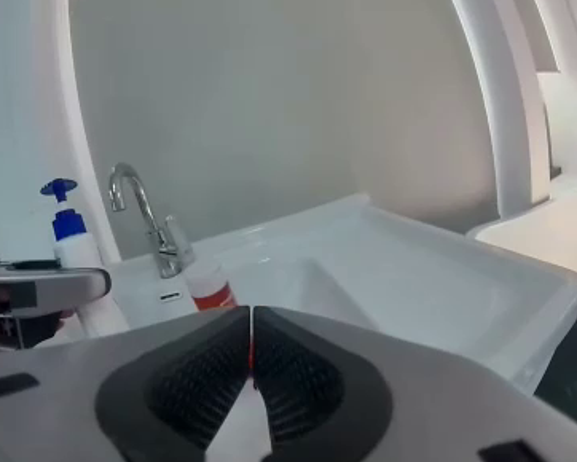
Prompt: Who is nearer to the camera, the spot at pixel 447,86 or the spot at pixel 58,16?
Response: The spot at pixel 58,16 is closest.

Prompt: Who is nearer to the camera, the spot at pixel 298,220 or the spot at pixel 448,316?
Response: The spot at pixel 448,316 is closest.

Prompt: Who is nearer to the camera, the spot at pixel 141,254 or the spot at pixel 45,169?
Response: The spot at pixel 45,169 is closest.

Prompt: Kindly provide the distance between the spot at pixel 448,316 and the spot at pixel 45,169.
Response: Just about 83.7 centimetres.

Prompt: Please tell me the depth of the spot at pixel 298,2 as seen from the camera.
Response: 54.2 centimetres, roughly.

